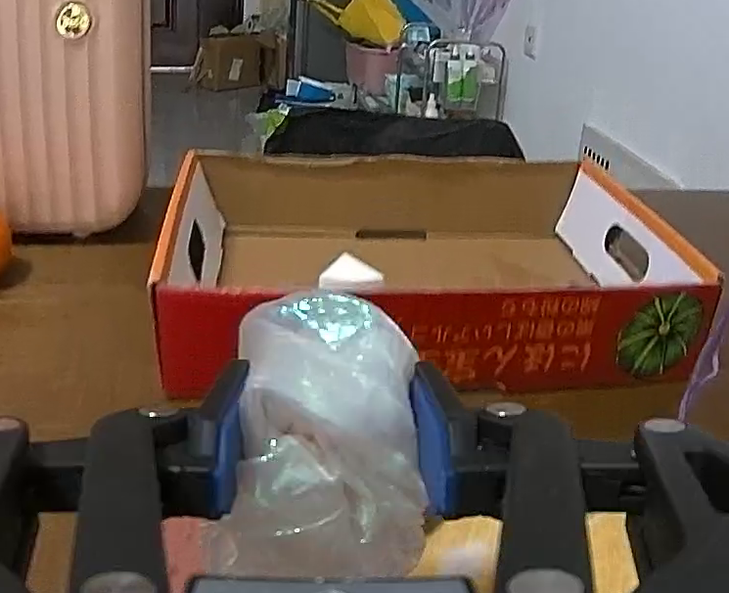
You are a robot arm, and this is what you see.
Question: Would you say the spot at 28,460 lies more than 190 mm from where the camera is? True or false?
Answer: False.

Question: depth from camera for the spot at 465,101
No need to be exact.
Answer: It's 2038 mm away.

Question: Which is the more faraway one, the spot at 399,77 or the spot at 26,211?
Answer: It's the spot at 399,77.

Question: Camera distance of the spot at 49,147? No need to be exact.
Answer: Its depth is about 504 mm.

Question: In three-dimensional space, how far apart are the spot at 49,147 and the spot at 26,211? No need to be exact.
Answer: Straight line: 57 mm.

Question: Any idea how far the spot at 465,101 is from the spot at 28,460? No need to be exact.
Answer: approx 2057 mm

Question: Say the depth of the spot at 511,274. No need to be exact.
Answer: I'd say 560 mm.

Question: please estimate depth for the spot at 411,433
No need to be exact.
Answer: Maybe 131 mm.

